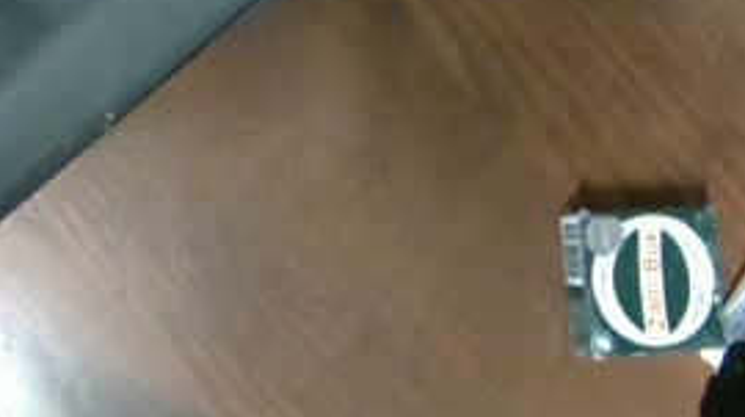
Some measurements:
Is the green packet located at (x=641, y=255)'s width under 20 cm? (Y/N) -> Y
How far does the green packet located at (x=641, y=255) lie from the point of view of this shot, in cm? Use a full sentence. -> From the viewpoint of this photo, the green packet located at (x=641, y=255) is 38.5 cm away.
